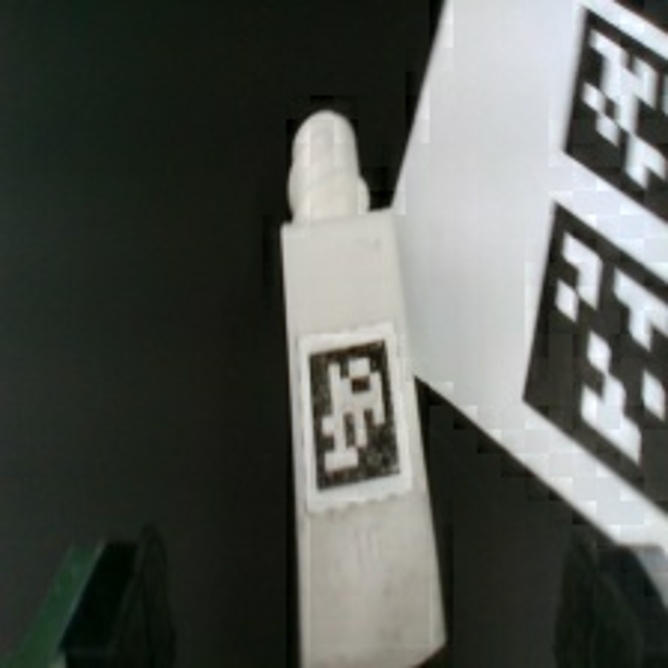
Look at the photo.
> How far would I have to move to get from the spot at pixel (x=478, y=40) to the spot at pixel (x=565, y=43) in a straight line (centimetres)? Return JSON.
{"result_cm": 3.6}
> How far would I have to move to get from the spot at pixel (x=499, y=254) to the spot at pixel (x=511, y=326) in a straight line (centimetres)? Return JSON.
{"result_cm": 1.6}
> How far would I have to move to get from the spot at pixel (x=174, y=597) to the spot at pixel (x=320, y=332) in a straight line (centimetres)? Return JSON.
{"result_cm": 5.7}
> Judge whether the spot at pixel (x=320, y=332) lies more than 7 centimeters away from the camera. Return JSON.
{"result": true}
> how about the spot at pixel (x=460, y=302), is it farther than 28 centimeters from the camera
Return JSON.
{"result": false}
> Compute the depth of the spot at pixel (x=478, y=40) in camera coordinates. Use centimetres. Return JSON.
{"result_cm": 18.8}
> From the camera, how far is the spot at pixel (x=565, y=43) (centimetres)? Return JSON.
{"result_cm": 19.0}
